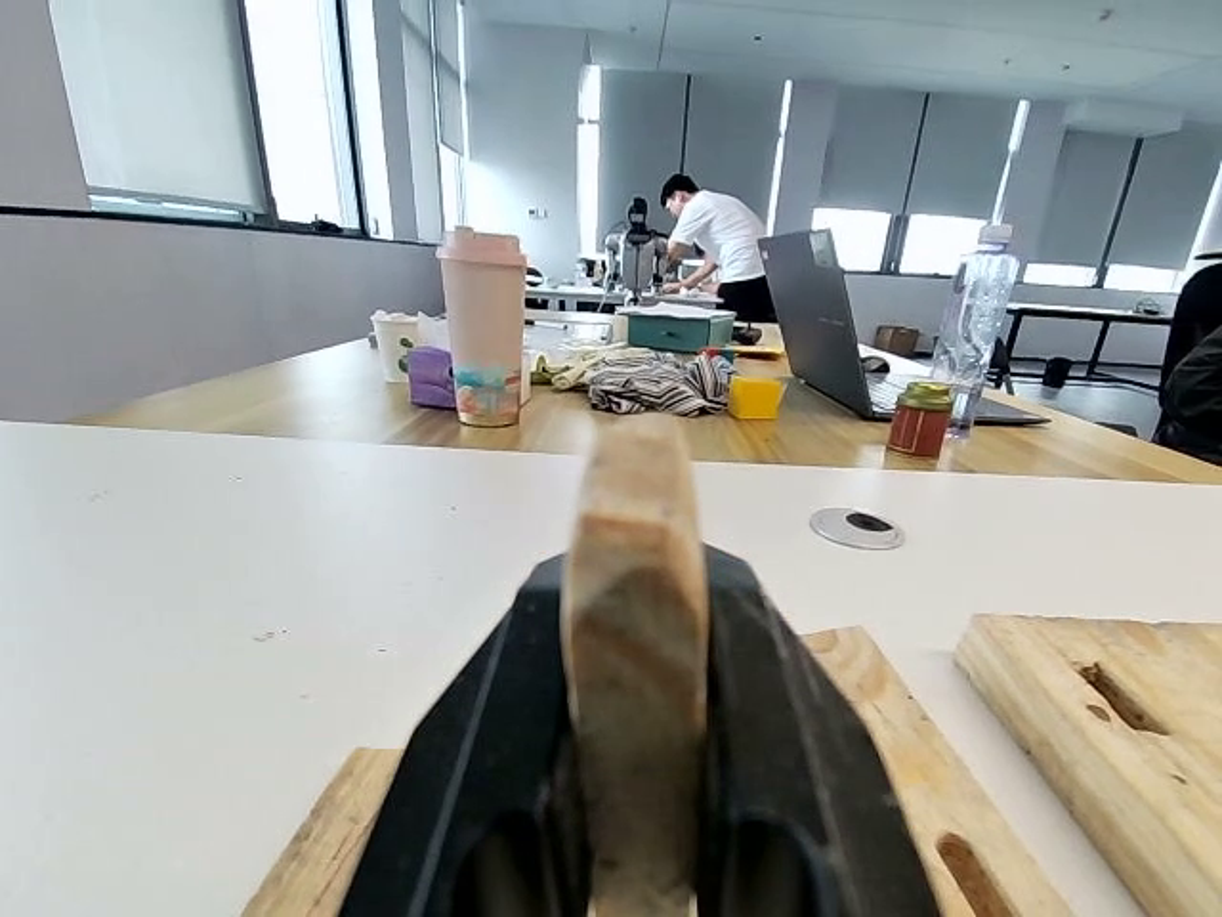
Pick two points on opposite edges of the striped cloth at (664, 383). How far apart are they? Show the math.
Physical size ≈ 16.1 cm
Edge pixels: (588, 381), (728, 385)
Apparent size = √((728 - 588)² + (385 - 381)²) = 140 px
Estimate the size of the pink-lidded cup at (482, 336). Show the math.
Physical size ≈ 16.7 cm
Edge pixels: (482, 234), (482, 425)
Apparent size = 425 - 234 = 191 px
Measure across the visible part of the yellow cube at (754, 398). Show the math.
Physical size ≈ 5.6 cm
Edge pixels: (729, 396), (780, 401)
Apparent size = √((780 - 729)² + (401 - 396)²) = 51 px
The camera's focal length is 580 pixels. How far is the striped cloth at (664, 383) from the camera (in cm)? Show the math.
Distance from the camera = focal length · physical size / apparent size = 580 · 16.1 / 140 = 66.7 cm
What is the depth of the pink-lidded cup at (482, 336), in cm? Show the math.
Distance from the camera = focal length · physical size / apparent size = 580 · 16.7 / 191 = 50.7 cm
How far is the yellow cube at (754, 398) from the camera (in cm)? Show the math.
Distance from the camera = focal length · physical size / apparent size = 580 · 5.6 / 51 = 63.7 cm
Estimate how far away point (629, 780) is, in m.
0.06
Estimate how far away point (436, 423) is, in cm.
55.4
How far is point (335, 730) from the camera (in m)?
0.18
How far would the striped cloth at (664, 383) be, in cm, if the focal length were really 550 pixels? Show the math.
Distance from the camera = focal length · physical size / apparent size = 550 · 16.1 / 140 = 63.2 cm
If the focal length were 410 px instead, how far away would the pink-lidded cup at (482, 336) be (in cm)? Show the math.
Distance from the camera = focal length · physical size / apparent size = 410 · 16.7 / 191 = 35.8 cm
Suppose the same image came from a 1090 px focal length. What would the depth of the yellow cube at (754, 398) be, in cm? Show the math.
Distance from the camera = focal length · physical size / apparent size = 1090 · 5.6 / 51 = 119.7 cm
